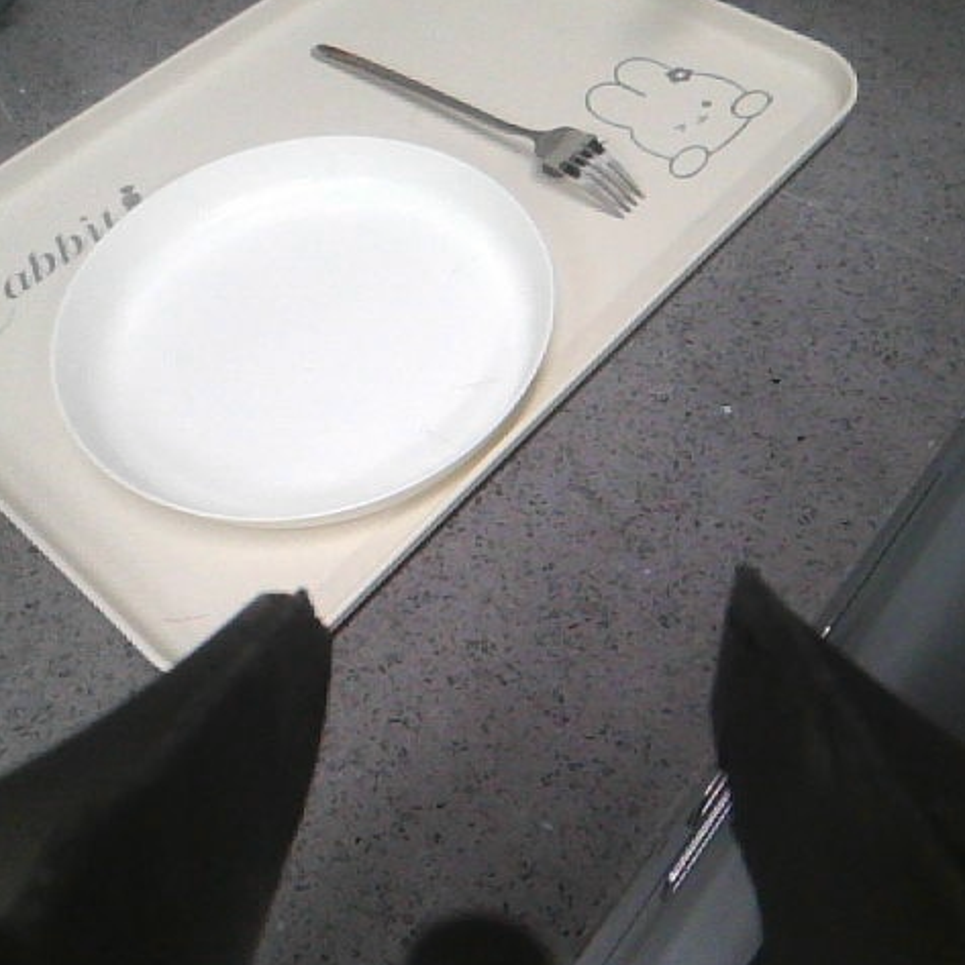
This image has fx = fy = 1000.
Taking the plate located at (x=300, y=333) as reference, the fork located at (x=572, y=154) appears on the right side in the photo.
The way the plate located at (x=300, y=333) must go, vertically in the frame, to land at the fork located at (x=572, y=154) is up.
